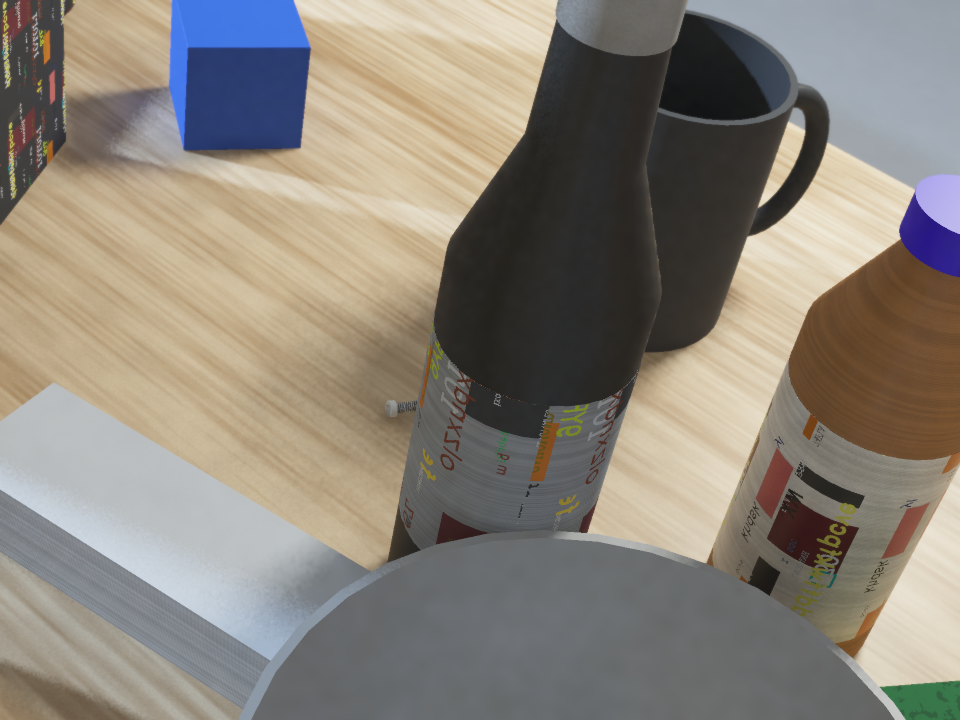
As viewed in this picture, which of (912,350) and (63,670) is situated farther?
(63,670)

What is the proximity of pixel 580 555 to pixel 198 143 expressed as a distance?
30.7cm

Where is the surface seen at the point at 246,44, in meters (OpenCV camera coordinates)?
(-0.098, -0.133, 0.633)

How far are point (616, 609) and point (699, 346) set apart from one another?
19.5 centimetres

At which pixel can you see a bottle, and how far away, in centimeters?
(546, 295), 38.3 centimeters

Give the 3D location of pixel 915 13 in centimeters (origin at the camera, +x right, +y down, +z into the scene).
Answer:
(68.3, -54.3, 235.4)

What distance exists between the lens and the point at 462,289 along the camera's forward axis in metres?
0.395

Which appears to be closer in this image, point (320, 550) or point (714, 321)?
point (320, 550)

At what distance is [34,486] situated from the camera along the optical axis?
0.462m

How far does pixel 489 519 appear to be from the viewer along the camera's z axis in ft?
1.421

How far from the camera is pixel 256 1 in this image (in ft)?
2.169

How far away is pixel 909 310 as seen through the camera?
0.415 m

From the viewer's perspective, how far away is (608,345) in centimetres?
39.3

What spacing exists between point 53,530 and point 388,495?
0.395 ft

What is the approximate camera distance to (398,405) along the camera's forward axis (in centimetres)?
55.4

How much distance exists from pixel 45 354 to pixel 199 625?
0.514 ft

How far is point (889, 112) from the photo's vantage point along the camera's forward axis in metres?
2.106

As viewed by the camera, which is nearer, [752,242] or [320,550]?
[320,550]
